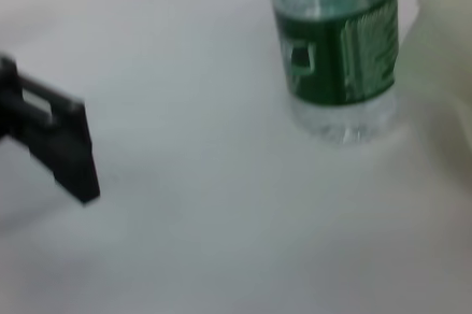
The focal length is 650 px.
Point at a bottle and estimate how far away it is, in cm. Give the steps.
Pixel: (342, 32)
Edge pixels: (277, 24), (397, 22)
Size in pixels = √((397 - 277)² + (24 - 22)²) = 120 px
True size ≈ 5.6 cm
Distance from the camera = focal length × true size / size in pixels = 650 × 5.6 / 120 = 30.3 cm
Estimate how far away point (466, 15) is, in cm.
34.8
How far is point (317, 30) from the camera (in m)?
0.30
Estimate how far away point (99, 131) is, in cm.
40.6
